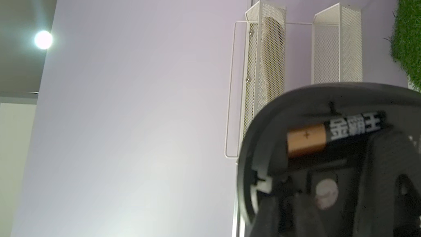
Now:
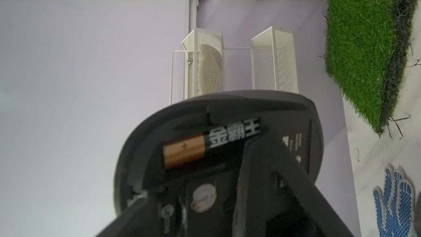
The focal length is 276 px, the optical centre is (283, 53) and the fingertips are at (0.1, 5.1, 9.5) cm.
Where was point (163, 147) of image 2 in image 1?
[287, 134]
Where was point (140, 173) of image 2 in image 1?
[265, 159]
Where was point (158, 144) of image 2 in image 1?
[282, 130]
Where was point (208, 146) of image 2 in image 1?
[329, 138]
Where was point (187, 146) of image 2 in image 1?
[309, 135]
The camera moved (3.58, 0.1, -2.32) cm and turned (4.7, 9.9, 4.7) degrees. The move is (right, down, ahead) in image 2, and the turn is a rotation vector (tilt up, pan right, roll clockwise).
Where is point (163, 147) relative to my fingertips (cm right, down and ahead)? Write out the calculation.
Same point in image 1: (287, 134)
Lens distortion: small
Corrected for the turn = (287, 134) rotated by (-4.7, -9.9, -4.7) degrees = (246, 162)
Shift in x = 246 - 163 = 83 px
Pixels from centre = 246 - 283 = -37 px
Depth = (focal length * move right - pixels from centre * move ahead) / shift = (276 * 3.58 - (-37) * (-2.32)) / 83 = (988.08 - 85.84) / 83 = 902.24 / 83 = 10.9 cm
Right of the camera ≈ -4.8 cm
Down from the camera ≈ 3.5 cm
Offset = (right, down, depth) - fingertips = (-4.8, 3.5, 10.9) - (0.1, 5.1, 9.5) = (-4.9, -1.6, 1.4) cm
Would the fingertips close on that exact spot? no
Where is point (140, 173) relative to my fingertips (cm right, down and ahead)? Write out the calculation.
Same point in image 1: (265, 159)
Lens distortion: small
Corrected for the turn = (265, 159) rotated by (-4.7, -9.9, -4.7) degrees = (225, 192)
Shift in x = 225 - 140 = 85 px
Pixels from centre = 225 - 283 = -58 px
Depth = (focal length * move right - pixels from centre * move ahead) / shift = (276 * 3.58 - (-58) * (-2.32)) / 85 = (988.08 - 134.56) / 85 = 853.52 / 85 = 10.0 cm
Right of the camera ≈ -5.2 cm
Down from the camera ≈ 4.1 cm
Offset = (right, down, depth) - fingertips = (-5.2, 4.1, 10.0) - (0.1, 5.1, 9.5) = (-5.3, -1.0, 0.5) cm
Would the fingertips close on that exact spot? no
